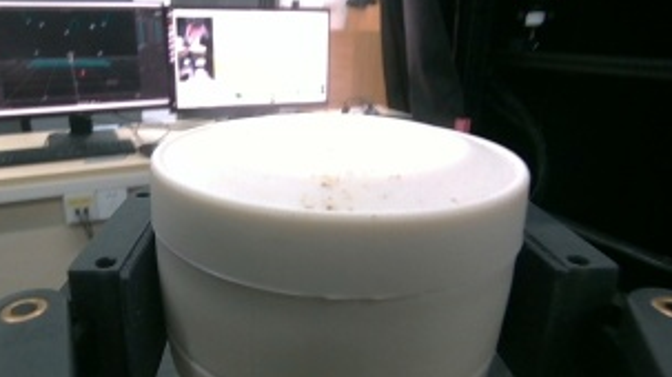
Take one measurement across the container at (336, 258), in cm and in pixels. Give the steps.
Physical size ≈ 5.1 cm
Edges: (160, 279), (511, 279)
Size in pixels = 511 - 160 = 351 px
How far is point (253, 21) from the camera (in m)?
1.653
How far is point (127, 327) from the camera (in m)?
0.073
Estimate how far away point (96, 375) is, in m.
0.075
